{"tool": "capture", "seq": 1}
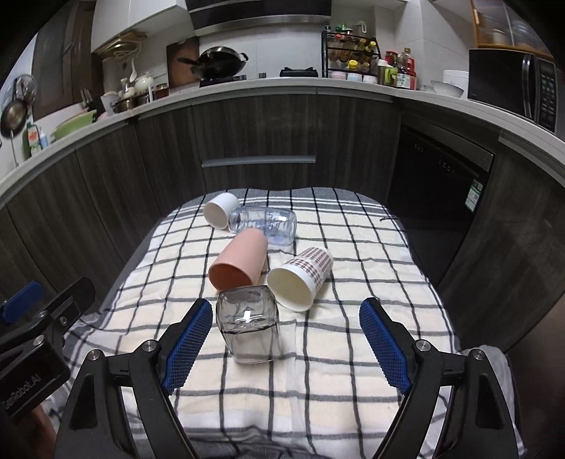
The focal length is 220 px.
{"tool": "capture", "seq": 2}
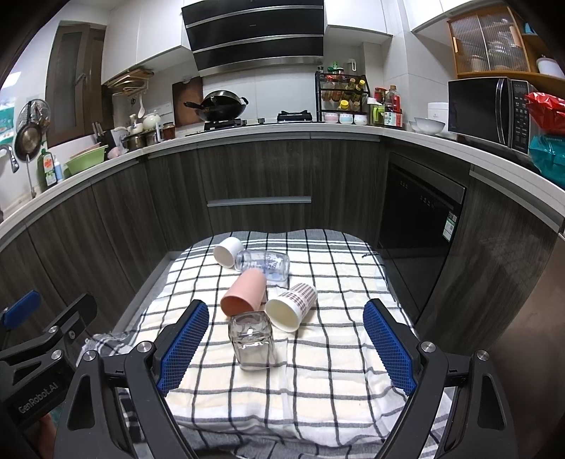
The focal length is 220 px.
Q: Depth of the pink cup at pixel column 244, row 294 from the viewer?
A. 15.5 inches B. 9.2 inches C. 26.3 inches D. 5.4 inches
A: A
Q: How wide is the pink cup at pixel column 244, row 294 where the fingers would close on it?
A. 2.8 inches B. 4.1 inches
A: A
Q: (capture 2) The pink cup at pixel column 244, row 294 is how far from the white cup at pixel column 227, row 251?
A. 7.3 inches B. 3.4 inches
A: A
